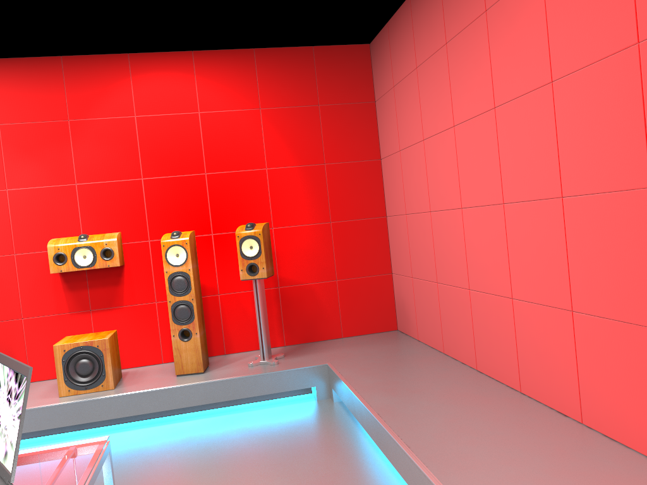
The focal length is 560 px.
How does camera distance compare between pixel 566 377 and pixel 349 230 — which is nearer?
pixel 566 377

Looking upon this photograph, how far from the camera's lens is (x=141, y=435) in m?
3.63

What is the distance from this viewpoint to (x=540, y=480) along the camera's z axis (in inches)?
78.8

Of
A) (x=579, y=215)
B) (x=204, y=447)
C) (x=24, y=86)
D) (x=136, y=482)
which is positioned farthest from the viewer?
(x=24, y=86)

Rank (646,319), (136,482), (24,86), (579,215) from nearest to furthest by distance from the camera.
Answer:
(646,319)
(579,215)
(136,482)
(24,86)

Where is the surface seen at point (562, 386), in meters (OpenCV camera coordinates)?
(1.10, 0.66, 2.58)

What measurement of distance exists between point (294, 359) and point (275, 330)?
54cm

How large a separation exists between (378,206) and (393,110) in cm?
86

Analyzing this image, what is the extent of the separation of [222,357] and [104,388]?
0.98 metres

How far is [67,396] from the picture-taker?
3805mm

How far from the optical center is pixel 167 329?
14.9 feet

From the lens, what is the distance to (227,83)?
181 inches

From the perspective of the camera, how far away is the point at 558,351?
258 cm

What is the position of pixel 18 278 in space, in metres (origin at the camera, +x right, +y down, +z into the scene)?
(-2.35, 0.27, 4.31)

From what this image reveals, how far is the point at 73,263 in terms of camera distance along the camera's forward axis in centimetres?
417

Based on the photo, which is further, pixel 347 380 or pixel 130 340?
pixel 130 340

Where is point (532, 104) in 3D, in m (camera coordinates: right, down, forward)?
(0.96, -0.63, 2.58)

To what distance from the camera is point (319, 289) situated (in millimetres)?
4772

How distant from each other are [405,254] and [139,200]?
7.12 ft

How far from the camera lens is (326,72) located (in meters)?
4.76

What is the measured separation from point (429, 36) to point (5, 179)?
330 centimetres

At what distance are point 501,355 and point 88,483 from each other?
7.71ft
